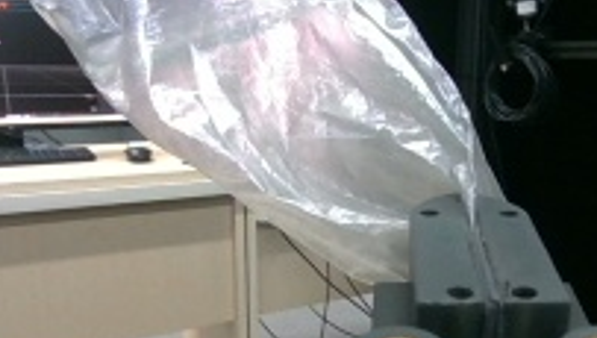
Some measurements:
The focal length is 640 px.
pixel (277, 318) to the bag located at (260, 77) depth separation: 7.8 ft.
pixel (436, 7) to pixel (360, 145) depth separation: 4.5 ft.
pixel (4, 42) to pixel (324, 189) depth separation: 5.6 ft.
closer to camera (pixel (592, 1) vs pixel (124, 248)): Pixel (592, 1).
3D dist pixel (324, 189) to the bag located at (260, 77): 0.1 ft.
estimated 3D distance, pixel (4, 42) to pixel (360, 145): 6.2 ft.
Euclidean distance pixel (436, 7) to pixel (124, 248): 3.1 ft.
